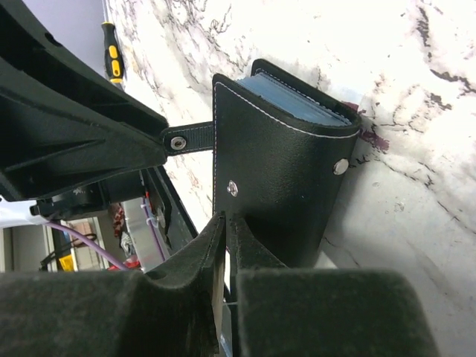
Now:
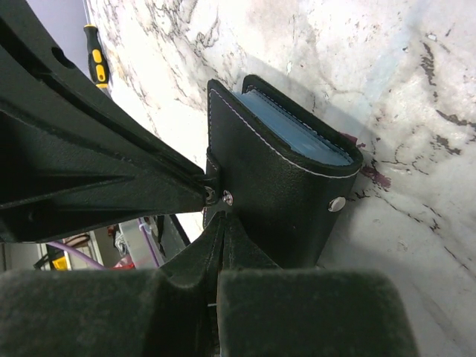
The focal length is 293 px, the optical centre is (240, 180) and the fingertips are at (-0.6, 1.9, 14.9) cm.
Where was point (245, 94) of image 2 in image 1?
[253, 76]
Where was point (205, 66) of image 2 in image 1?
[218, 51]
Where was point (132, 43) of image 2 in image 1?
[147, 36]
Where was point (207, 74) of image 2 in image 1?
[220, 59]
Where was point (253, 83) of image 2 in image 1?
[261, 66]
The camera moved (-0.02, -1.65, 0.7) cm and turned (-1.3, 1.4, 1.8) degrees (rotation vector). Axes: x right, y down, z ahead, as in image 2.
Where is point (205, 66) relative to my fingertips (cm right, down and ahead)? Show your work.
In image 1: (218, 51)
Lens distortion: small
With the camera's turn undone = (218, 51) rotated by (1.3, -1.4, -1.8) degrees = (206, 44)
Shift in y = 44 - 66 = -22 px
Pixels from centre = 44 - 180 = -136 px
Depth = (focal length * move down - pixels from centre * move ahead) / shift = (293 * (-1.65) - (-136) * 0.7) / (-22) = (-483.45 - (-95.2)) / (-22) = -388.25 / (-22) = 17.6 cm
Right of the camera = (x - centre x) * depth / focal length = (205 - 240) * 17.6 / 293 = -2.1 cm
Down from the camera = (y - centre y) * depth / focal length = (66 - 180) * 17.6 / 293 = -6.8 cm
From the fingertips = (right, down, depth) - fingertips = (-2.1, -6.8, 17.6) - (-0.6, 1.9, 14.9) = (-1.5, -8.7, 2.7) cm
Would closing now pinch that exact spot? no
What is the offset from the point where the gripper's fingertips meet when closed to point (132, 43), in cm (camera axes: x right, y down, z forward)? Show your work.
In image 1: (147, 36)
Lens distortion: small
With the camera's turn undone = (147, 36) rotated by (1.3, -1.4, -1.8) degrees = (133, 30)
Shift in y = 30 - 43 = -13 px
Pixels from centre = 30 - 180 = -150 px
Depth = (focal length * move down - pixels from centre * move ahead) / shift = (293 * (-1.65) - (-150) * 0.7) / (-13) = (-483.45 - (-105)) / (-13) = -378.45 / (-13) = 29.1 cm
Right of the camera ≈ -10.9 cm
Down from the camera ≈ -13.8 cm
From the fingertips = (right, down, depth) - fingertips = (-10.9, -13.8, 29.1) - (-0.6, 1.9, 14.9) = (-10.3, -15.7, 14.2) cm
Would closing now pinch that exact spot? no
